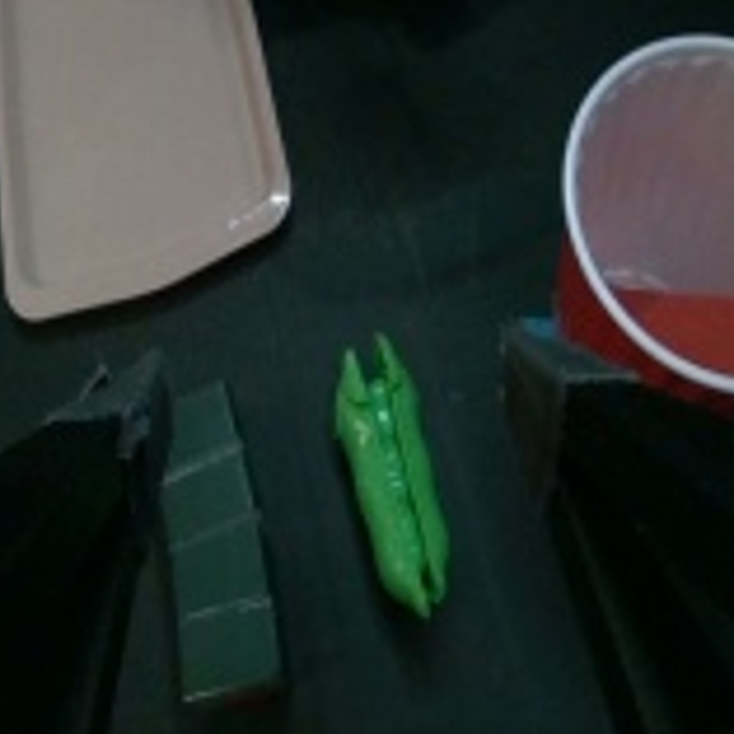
How much distance lies between the green pea pod near (x=395, y=483) and the red cup near (x=731, y=212), point to point (centimetres)? Tell me briefly. Answer: approx 15.3cm
How far from the camera would you say the dark green block near (x=217, y=549) is (centimetres)? Tell me briefly. Answer: Close to 28.5cm.
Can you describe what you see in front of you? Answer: Between my gripper's two dark fingers are a bright green pea pod and a dark green segmented block on a dark surface, with a pinkish tray and a red container with a white rim farther away.
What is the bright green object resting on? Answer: a dark surface
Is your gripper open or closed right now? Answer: My gripper is open.
